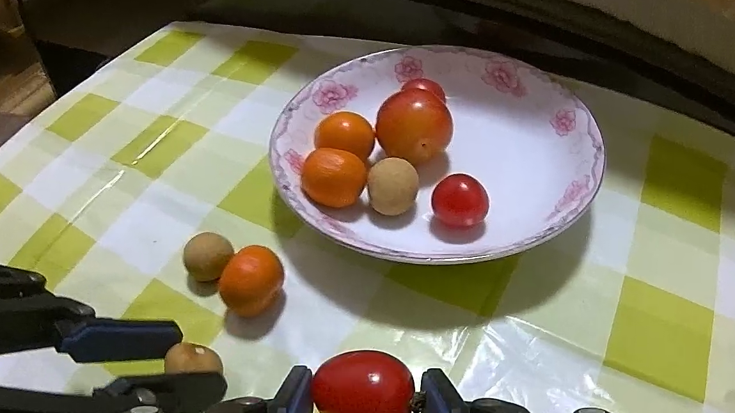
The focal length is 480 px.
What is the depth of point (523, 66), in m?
0.28
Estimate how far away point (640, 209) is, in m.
0.24
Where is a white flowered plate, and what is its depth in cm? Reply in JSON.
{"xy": [526, 137], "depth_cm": 26.8}
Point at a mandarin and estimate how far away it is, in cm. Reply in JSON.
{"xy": [334, 175], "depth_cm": 22.8}
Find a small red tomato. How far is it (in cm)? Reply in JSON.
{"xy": [362, 391], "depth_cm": 12.8}
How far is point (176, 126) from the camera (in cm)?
32.0
